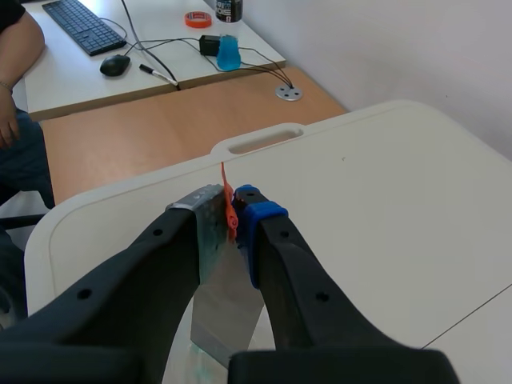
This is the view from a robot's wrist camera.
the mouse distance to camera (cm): 82
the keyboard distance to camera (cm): 96
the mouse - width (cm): 7
